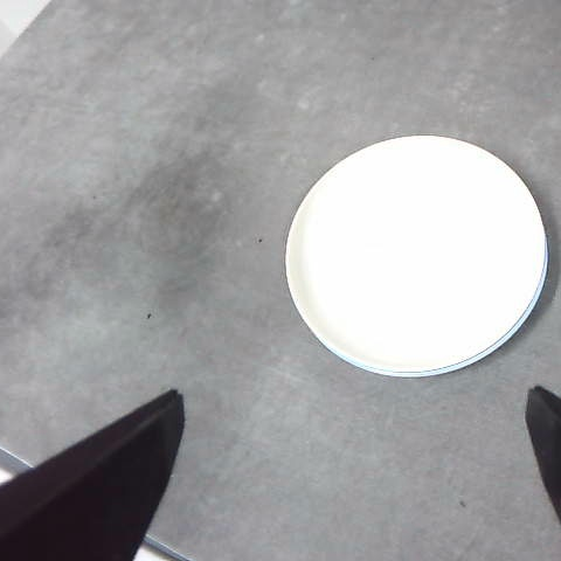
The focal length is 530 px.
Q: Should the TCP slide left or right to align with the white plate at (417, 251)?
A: Right, I think.
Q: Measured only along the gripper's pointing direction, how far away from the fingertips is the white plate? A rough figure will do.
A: Estimated 32 centimetres.
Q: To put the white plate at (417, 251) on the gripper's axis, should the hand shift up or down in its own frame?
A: Go down.
